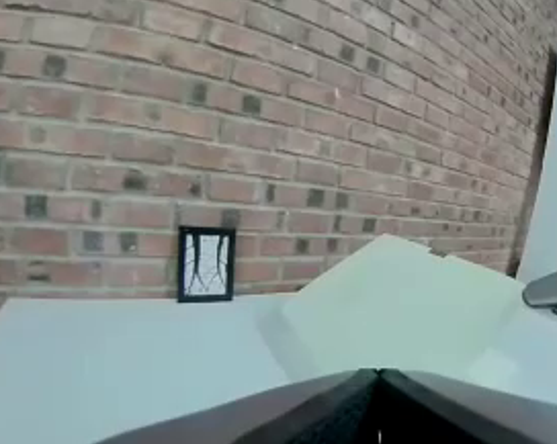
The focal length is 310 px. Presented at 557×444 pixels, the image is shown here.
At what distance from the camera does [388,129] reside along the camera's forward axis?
0.769m

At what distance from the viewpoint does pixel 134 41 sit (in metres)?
0.517

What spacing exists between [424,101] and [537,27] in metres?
0.933

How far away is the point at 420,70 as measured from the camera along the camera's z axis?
0.763 metres

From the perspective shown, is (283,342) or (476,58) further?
(476,58)

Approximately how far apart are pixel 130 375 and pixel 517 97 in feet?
4.935

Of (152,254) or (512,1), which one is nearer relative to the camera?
(152,254)

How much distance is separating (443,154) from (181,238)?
2.592 ft

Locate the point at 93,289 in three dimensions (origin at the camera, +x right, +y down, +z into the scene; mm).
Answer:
(-362, 127, 590)

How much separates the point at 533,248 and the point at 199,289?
1.395m

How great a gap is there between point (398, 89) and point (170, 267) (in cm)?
70.2

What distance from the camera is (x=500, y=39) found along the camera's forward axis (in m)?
0.865

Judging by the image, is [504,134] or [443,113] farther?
[504,134]

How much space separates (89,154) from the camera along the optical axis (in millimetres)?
540

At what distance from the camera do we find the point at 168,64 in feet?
1.804

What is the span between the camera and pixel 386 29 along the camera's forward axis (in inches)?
27.16

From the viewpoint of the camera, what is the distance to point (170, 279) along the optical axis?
647 mm

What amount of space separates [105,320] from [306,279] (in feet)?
1.469

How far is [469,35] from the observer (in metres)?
0.801

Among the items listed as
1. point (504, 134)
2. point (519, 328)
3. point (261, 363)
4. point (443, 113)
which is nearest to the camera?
point (261, 363)

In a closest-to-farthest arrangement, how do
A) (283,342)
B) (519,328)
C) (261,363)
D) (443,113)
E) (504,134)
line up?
1. (261,363)
2. (283,342)
3. (519,328)
4. (443,113)
5. (504,134)

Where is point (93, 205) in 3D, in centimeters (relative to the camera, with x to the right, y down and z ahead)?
(-33.9, -2.8, 56.1)

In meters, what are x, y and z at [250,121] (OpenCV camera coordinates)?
(-0.061, -0.204, 0.634)
